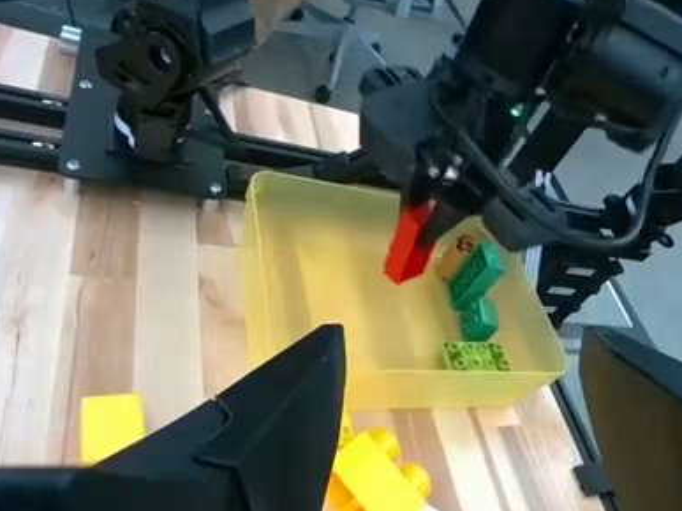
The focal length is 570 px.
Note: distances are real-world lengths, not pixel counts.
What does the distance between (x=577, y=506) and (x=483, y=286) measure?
20.2 cm

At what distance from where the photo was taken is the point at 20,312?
396 mm

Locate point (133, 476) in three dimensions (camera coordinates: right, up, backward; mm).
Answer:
(-15, -16, -43)

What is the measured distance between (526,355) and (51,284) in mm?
368

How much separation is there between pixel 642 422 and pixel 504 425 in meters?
0.43

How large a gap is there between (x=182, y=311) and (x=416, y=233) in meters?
0.18

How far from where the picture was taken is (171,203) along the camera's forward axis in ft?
1.67

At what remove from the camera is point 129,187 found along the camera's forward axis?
50.2 cm

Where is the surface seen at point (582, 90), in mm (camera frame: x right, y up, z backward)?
(140, 96, -315)

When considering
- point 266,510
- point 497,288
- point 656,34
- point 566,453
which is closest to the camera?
point 266,510

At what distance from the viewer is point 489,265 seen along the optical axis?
50.9 cm

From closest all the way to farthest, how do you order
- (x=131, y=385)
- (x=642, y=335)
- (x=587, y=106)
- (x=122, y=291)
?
(x=587, y=106) < (x=131, y=385) < (x=122, y=291) < (x=642, y=335)

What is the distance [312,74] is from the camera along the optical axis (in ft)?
8.04

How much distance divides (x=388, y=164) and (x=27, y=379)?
0.25 m

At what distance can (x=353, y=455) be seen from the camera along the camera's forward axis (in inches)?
14.71

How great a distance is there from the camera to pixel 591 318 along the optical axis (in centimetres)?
204.5

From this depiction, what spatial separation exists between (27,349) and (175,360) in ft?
0.28

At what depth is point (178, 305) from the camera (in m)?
0.44

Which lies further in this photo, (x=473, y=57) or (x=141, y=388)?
(x=141, y=388)

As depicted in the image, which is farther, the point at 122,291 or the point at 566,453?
the point at 566,453

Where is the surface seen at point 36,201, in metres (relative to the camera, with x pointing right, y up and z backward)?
(-0.225, 0.040, -0.458)

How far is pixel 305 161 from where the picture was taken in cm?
59.3

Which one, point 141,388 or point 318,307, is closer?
point 141,388
